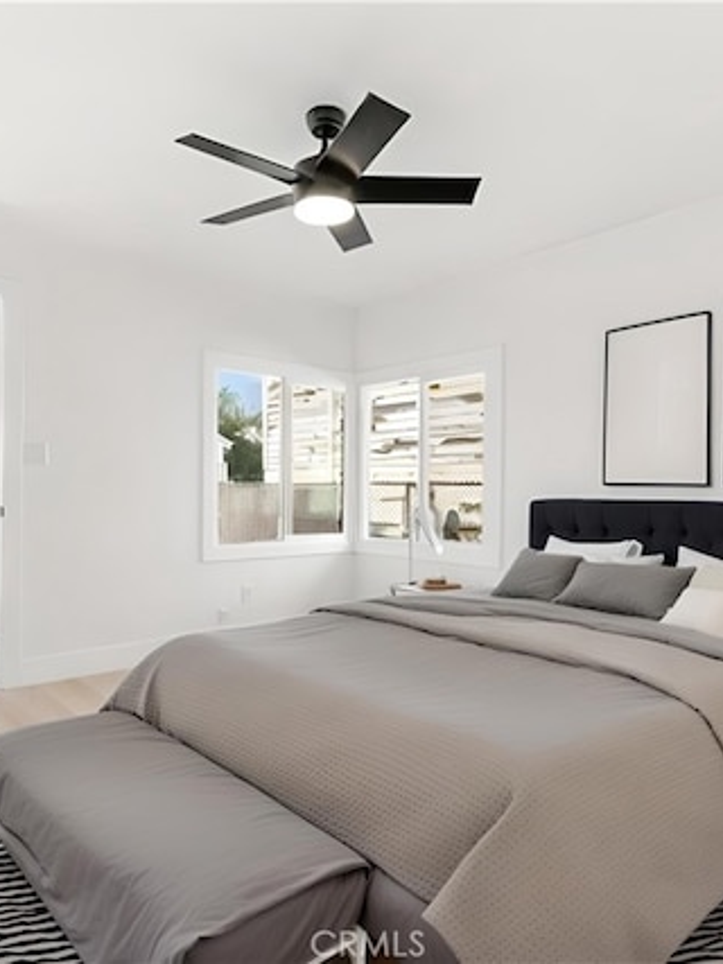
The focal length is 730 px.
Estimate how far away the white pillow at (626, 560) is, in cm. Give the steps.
Opposite edges: (590, 562), (664, 559)
True span ≈ 36.2 cm
Span in pixels = √((664 - 590)² + (562 - 559)²) = 74 px
Distance = focal length × true span / span in pixels = 730 × 36.2 / 74 = 357.1 cm
